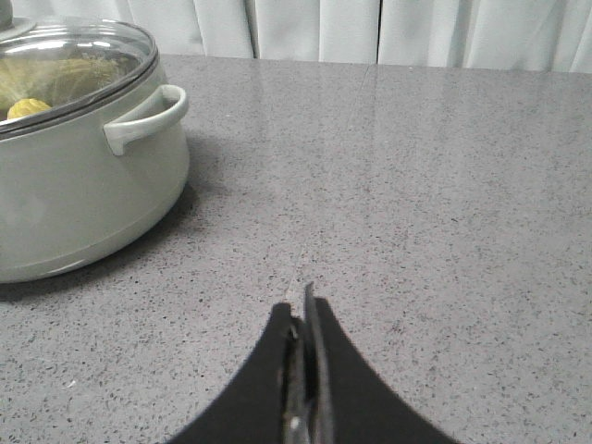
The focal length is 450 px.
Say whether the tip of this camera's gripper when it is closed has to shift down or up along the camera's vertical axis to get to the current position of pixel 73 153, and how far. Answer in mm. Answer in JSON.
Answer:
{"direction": "up", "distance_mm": 71}

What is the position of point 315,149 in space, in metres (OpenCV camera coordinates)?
(0.026, -0.070, 0.511)

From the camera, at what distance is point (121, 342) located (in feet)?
1.05

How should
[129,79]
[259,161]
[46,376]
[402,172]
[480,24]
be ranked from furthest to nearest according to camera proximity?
[480,24] → [259,161] → [402,172] → [129,79] → [46,376]

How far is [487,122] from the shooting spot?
0.54m

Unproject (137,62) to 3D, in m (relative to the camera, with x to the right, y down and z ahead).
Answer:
(-0.138, -0.132, 0.406)

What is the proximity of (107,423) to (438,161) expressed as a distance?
379 millimetres

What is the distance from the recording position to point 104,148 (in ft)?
1.05

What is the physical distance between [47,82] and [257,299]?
12.50 inches

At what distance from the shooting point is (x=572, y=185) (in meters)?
0.44

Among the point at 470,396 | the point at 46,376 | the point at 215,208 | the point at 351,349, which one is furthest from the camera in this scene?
the point at 215,208

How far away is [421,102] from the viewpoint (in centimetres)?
59.0

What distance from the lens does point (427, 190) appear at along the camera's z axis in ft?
1.44

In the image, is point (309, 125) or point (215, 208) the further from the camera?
point (309, 125)

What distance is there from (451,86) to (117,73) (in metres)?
0.43

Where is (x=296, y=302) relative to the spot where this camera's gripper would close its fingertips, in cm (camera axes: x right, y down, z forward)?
(0.0, 3.6, 22.2)

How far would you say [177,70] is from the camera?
71.9 centimetres

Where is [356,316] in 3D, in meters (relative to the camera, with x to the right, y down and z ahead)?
(0.045, 0.075, 0.326)

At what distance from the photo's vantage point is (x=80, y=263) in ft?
1.15

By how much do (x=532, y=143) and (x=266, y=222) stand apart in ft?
1.01

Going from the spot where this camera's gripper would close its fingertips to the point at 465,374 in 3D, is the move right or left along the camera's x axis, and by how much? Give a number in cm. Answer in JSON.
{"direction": "right", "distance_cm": 10.5}

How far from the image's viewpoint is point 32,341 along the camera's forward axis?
32.3 centimetres

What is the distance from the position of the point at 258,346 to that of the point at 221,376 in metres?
0.22

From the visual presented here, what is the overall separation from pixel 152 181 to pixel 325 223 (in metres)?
0.15

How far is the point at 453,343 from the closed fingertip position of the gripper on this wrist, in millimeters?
222

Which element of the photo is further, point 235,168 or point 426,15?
point 426,15

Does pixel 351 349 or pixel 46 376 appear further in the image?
pixel 46 376
